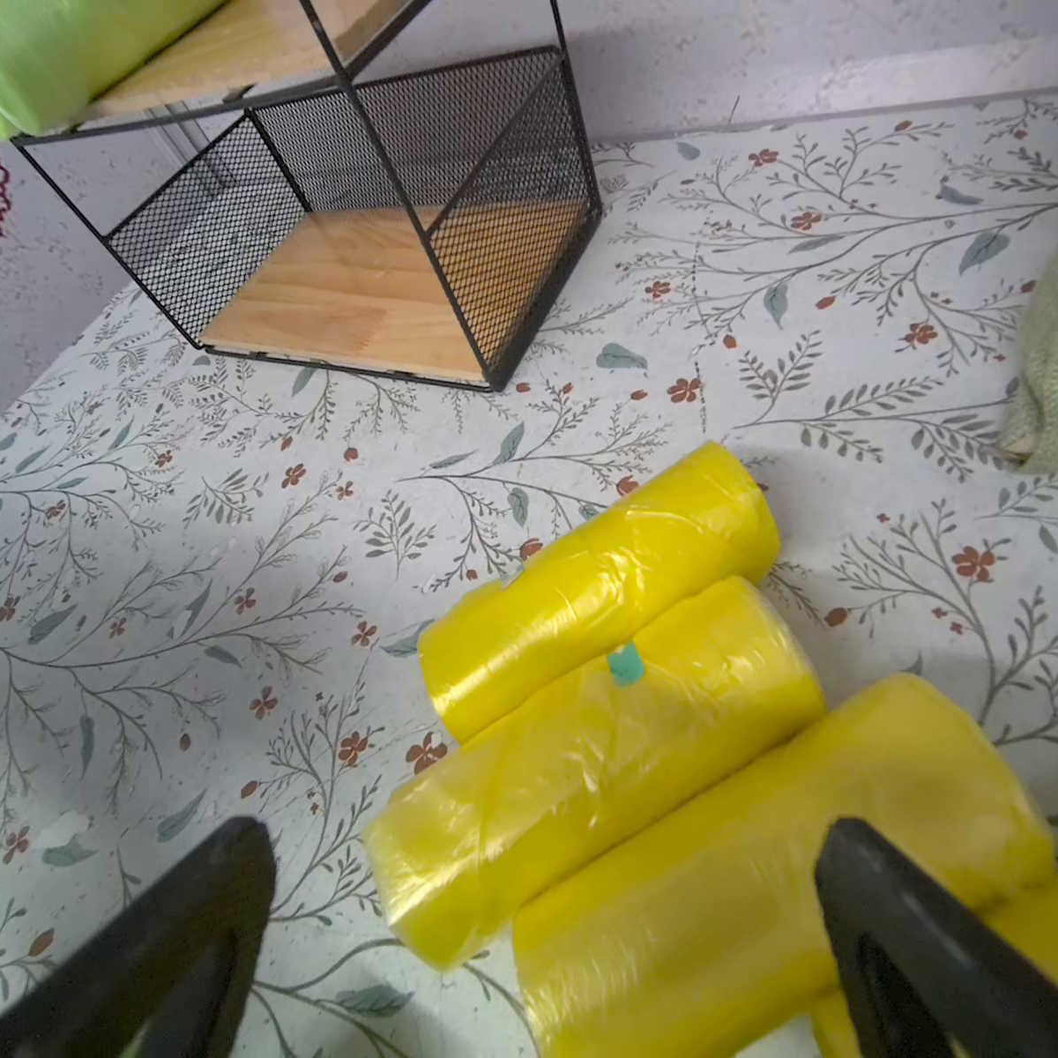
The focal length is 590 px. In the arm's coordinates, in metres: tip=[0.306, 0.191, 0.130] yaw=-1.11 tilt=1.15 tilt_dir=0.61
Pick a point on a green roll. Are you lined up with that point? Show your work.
Green roll: pixel (25, 60)
Going straight down, the gripper lands at: (638, 913)
Error right in the picture ≈ -0.231 m
Error up in the picture ≈ 0.309 m
Picture right, in the arm's axes = (cos(yaw), sin(yaw)) = (cos(-1.11), sin(-1.11)) = (0.445, -0.896)
Picture up, in the arm's axes = (-sin(yaw), cos(yaw)) = (0.896, 0.445)
Move = error right × picture right + error up × picture up = -0.231 × (0.445, -0.896) + 0.309 × (0.896, 0.445) = (0.174, 0.344) m
Target = tip + move = (0.306, 0.191) + (0.174, 0.344) = (0.480, 0.535) m
Length of the move = √(0.174² + 0.344²) = 0.386 m
Lined up (within 0.02 m)? 0.386 ≥ 0.02, so no
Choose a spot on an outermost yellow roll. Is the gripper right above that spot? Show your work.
Outermost yellow roll: pixel (689, 531)
Going straight down, the gripper lands at: (638, 913)
Error right in the picture ≈ 0.028 m
Error up in the picture ≈ 0.106 m
Picture right, in the arm's axes = (cos(yaw), sin(yaw)) = (cos(-1.11), sin(-1.11)) = (0.445, -0.896)
Picture up, in the arm's axes = (-sin(yaw), cos(yaw)) = (0.896, 0.445)
Move = error right × picture right + error up × picture up = 0.028 × (0.445, -0.896) + 0.106 × (0.896, 0.445) = (0.107, 0.022) m
Target = tip + move = (0.306, 0.191) + (0.107, 0.022) = (0.413, 0.213) m
Length of the move = √(0.107² + 0.022²) = 0.109 m
Lined up (within 0.02 m)? 0.109 ≥ 0.02, so no
